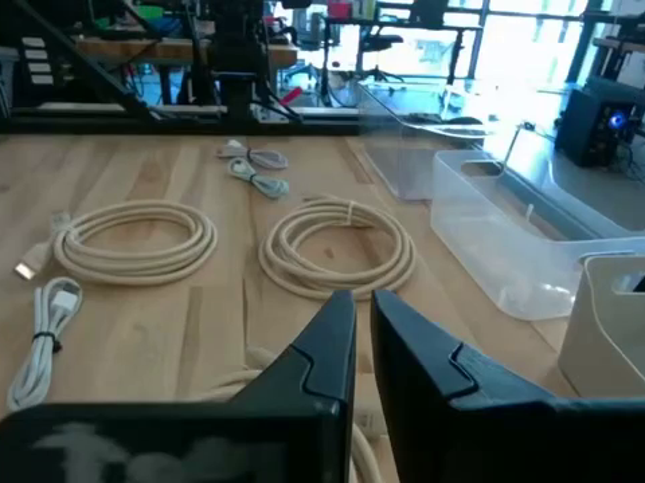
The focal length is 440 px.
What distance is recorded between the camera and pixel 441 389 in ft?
0.204

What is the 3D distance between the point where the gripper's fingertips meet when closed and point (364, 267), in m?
0.302

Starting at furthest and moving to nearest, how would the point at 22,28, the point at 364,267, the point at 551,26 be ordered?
the point at 551,26 → the point at 22,28 → the point at 364,267

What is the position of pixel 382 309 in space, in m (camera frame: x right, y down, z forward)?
(0.013, 0.015, 0.094)

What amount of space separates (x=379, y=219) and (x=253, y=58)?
363mm

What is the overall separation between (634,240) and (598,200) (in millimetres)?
2788

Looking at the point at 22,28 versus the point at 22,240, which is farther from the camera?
the point at 22,28

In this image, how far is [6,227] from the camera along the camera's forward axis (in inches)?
16.90

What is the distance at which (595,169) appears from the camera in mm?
3161

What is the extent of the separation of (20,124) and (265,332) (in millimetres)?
577

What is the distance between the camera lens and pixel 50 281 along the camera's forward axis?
363 mm

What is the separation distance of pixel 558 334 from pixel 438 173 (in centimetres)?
19.4

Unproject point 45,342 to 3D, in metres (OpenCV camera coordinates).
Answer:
(-0.182, 0.067, 0.287)

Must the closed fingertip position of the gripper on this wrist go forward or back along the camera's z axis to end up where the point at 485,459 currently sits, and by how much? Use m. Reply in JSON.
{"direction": "back", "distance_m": 0.059}

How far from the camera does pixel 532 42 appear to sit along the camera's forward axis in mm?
4182

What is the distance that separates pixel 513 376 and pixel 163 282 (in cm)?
34.3

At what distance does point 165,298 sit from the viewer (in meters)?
0.354

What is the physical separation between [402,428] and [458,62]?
16.319ft

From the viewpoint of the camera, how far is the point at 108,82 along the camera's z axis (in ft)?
2.123

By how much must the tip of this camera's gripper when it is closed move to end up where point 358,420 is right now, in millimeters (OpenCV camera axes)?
(10, 94, 162)

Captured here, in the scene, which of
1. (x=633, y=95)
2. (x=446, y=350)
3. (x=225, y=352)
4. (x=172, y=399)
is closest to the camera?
(x=446, y=350)

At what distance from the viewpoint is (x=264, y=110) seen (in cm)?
75.0

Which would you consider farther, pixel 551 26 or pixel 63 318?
pixel 551 26

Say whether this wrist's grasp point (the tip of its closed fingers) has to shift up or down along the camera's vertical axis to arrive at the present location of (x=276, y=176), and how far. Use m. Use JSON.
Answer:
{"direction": "up", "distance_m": 0.105}

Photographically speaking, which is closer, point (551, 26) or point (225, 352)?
point (225, 352)

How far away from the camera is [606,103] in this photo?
119.69 inches

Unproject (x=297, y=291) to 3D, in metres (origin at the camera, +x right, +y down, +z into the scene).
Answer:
(-0.021, 0.043, 0.371)
